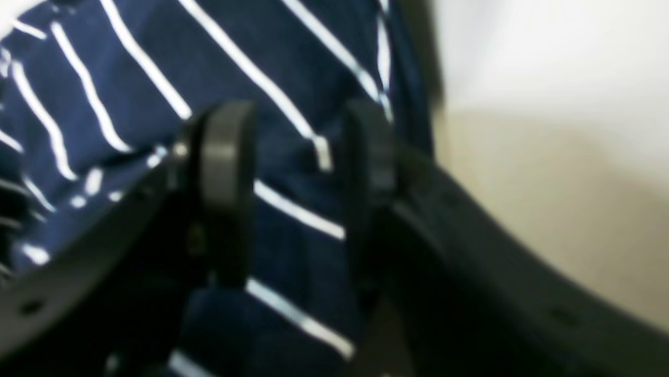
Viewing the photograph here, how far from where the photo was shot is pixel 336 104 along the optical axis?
132mm

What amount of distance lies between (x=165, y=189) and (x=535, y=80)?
11.2cm

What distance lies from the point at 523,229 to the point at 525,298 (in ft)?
0.26

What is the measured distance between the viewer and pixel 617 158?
12.6cm

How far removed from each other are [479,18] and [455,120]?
0.04 meters

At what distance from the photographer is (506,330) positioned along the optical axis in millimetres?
59

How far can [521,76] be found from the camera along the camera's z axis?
13.9 centimetres

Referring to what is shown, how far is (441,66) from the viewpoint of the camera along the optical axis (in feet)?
0.49

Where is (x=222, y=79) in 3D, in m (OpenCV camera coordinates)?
(-0.037, -0.035, 0.139)

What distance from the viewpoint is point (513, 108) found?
5.45 inches

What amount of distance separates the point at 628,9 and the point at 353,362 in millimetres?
135

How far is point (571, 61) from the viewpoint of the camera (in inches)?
5.23

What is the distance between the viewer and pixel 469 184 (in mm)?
142

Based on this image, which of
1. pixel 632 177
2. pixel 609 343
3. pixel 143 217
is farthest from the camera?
pixel 632 177

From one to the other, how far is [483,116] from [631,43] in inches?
1.67

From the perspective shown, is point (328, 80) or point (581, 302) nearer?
point (581, 302)

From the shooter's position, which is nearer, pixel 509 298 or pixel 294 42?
pixel 509 298

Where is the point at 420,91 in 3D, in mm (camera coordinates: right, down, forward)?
(26, -30, 138)

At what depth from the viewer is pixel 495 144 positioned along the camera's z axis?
0.459ft

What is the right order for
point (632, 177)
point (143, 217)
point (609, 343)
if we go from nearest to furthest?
point (609, 343)
point (143, 217)
point (632, 177)

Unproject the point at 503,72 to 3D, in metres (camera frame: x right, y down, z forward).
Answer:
(0.052, -0.037, 0.141)

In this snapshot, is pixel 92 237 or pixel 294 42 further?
pixel 294 42

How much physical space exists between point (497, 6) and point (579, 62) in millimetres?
31
